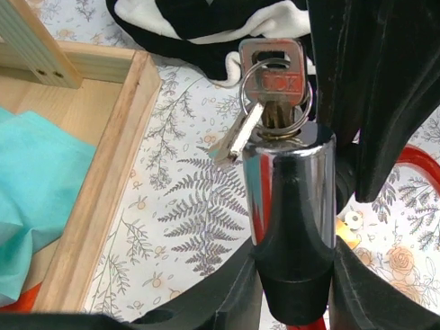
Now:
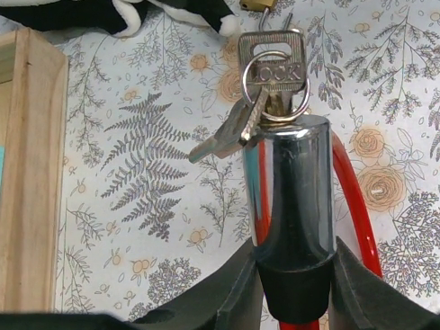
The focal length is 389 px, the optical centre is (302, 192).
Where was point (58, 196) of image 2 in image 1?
[117, 204]
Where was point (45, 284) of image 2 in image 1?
[85, 284]
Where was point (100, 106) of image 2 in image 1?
[179, 137]
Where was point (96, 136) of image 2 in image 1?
[168, 162]
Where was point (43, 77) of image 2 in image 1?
[142, 97]
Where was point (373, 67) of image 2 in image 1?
[420, 199]
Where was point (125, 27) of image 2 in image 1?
[225, 79]
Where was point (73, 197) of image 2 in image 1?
[130, 210]
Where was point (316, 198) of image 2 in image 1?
moved
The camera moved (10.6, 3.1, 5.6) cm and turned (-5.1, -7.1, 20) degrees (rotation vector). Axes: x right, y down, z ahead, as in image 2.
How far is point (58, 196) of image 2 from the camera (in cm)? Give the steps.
Match in image 1: (117, 204)
Lens distortion: small
With the camera's turn undone = (117, 204) rotated by (5.1, 7.1, -20) degrees = (181, 222)
Disparity in x = 181 - 58 = 123 px
Pixels from centre = 181 - 302 = -121 px
Depth = (focal length * move right - pixels from centre * move ahead) / disparity = (389 * 10.6 - (-121) * 5.6) / 123 = (4123.4 - (-677.6)) / 123 = 4801 / 123 = 39.0 cm
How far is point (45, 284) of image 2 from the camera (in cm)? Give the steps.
Match in image 1: (85, 284)
Lens distortion: small
With the camera's turn undone = (85, 284) rotated by (5.1, 7.1, -20) degrees = (182, 300)
Disparity in x = 182 - 45 = 137 px
Pixels from centre = 182 - 302 = -120 px
Depth = (focal length * move right - pixels from centre * move ahead) / disparity = (389 * 10.6 - (-120) * 5.6) / 137 = (4123.4 - (-672)) / 137 = 4795.4 / 137 = 35.0 cm
